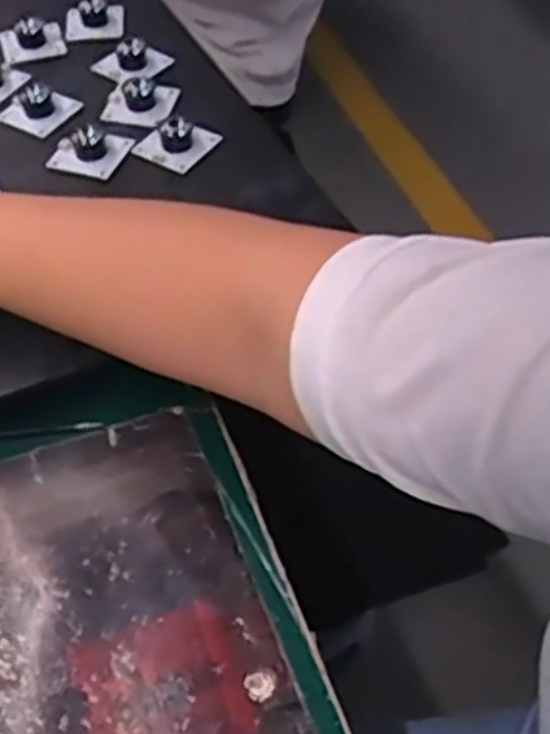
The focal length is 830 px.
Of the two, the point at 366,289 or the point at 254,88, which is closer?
the point at 366,289

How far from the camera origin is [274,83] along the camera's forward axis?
108.0 cm

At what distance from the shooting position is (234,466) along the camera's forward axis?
43.5cm

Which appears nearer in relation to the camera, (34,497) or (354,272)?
(354,272)

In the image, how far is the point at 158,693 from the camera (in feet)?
1.164

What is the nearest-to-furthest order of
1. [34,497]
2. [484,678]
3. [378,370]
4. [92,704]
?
1. [378,370]
2. [92,704]
3. [34,497]
4. [484,678]

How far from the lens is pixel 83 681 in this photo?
358mm

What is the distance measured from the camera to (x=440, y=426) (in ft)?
0.918

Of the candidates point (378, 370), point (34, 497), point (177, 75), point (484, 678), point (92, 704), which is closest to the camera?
point (378, 370)

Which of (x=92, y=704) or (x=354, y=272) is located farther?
(x=92, y=704)

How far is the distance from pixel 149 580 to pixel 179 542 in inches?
0.96

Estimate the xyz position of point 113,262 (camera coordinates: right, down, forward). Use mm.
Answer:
(-72, -46, 372)

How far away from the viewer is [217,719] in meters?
0.348

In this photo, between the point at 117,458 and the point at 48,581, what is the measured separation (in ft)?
0.255

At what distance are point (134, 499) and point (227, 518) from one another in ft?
0.164

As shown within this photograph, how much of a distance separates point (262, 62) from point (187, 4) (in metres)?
0.112

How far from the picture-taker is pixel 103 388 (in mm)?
456

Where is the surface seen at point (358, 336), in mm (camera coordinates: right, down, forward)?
(29, -10, 298)

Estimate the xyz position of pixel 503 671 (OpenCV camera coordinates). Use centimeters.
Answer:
(27.7, 36.8, 98.0)

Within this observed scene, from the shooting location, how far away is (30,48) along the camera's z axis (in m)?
0.634

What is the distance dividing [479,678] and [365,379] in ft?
2.692

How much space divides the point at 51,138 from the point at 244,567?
1.095ft

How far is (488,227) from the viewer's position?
188.8 cm
